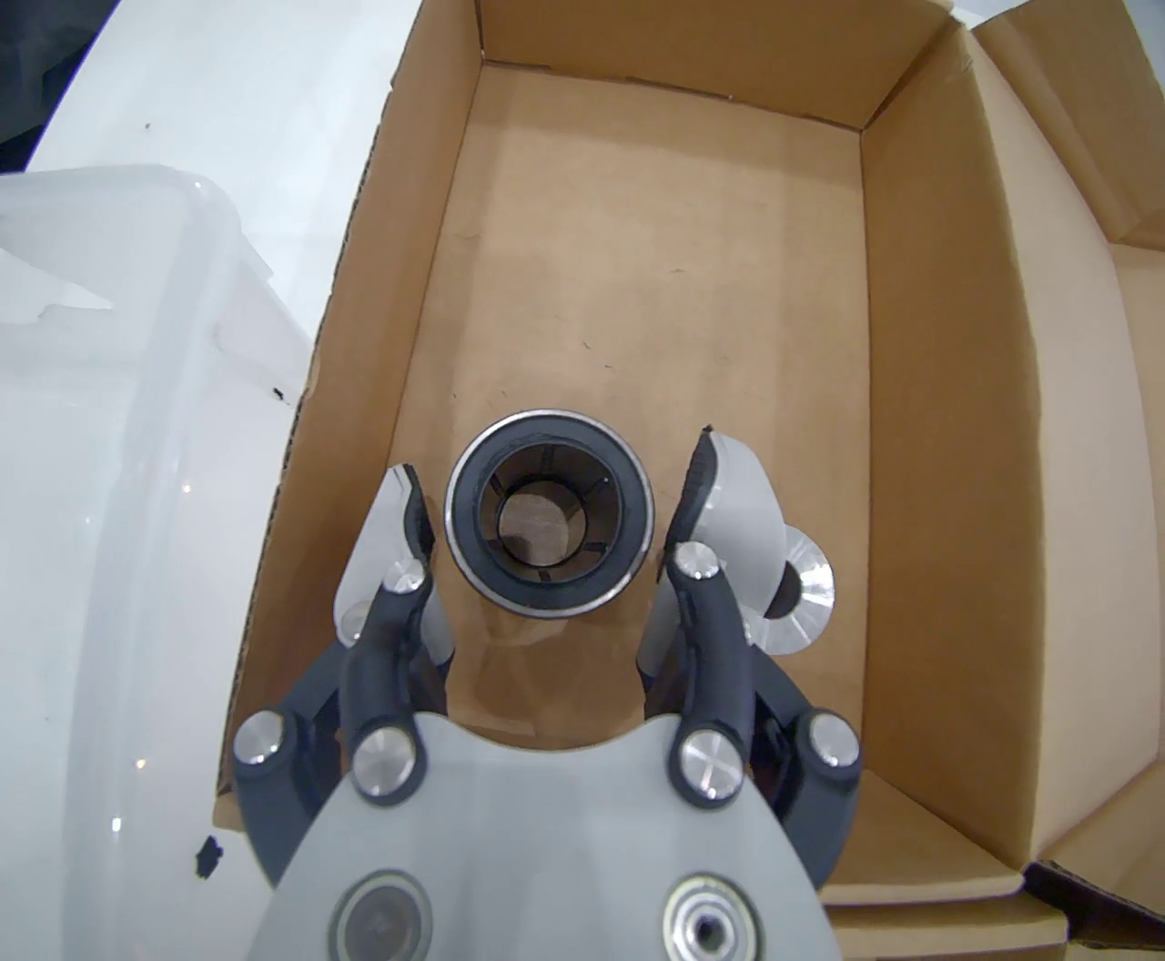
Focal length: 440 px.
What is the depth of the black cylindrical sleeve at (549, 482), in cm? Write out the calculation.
Physical size: about 5.1 cm
Edge pixels: (549, 409), (549, 619)
Size in the image = 619 - 409 = 210 px
Distance from the camera = focal length * physical size / size in the image = 440 * 5.1 / 210 = 10.7 cm
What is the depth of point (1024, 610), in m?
0.12
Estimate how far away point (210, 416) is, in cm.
17.8
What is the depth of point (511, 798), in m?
0.05
